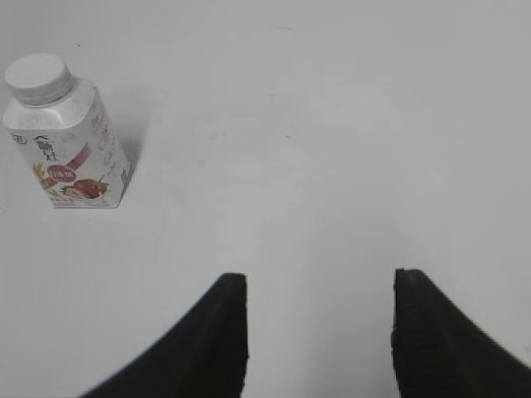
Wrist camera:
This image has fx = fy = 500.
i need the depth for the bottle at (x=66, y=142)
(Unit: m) Depth: 0.355 meters.
